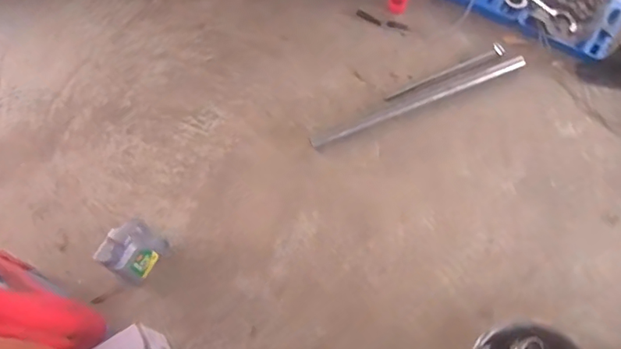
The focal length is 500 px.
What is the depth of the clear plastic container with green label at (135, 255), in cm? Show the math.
Opposite edges: (148, 226), (112, 272)
True size ≈ 17.1 cm
Size in the image = √((148 − 112)² + (272 − 226)²) = 58 px
Distance = focal length × true size ÷ size in the image = 500 × 17.1 ÷ 58 = 147.4 cm
